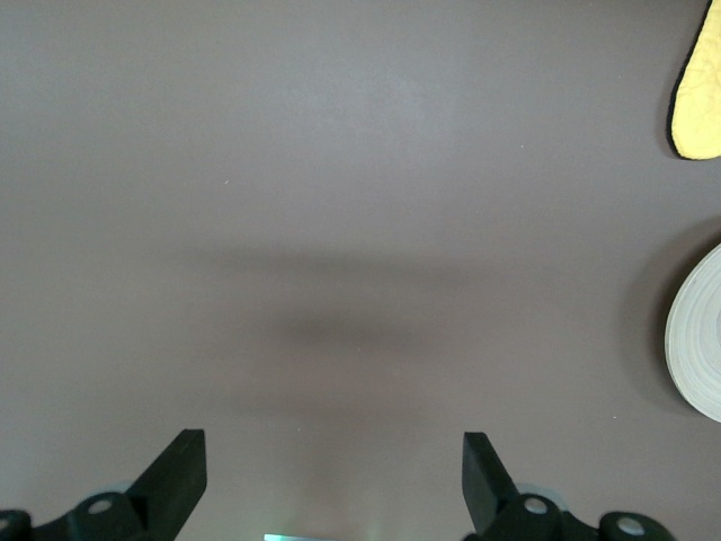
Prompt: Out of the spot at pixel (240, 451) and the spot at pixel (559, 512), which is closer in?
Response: the spot at pixel (559, 512)

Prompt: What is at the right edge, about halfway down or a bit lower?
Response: It is a round white object, only partly in view.

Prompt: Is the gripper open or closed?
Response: The gripper is open, with its two fingers spread wide apart.

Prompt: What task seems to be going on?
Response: Unclear; nothing is being held

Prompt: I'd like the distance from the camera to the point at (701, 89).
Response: 508 millimeters

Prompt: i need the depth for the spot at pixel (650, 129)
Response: 536 millimeters

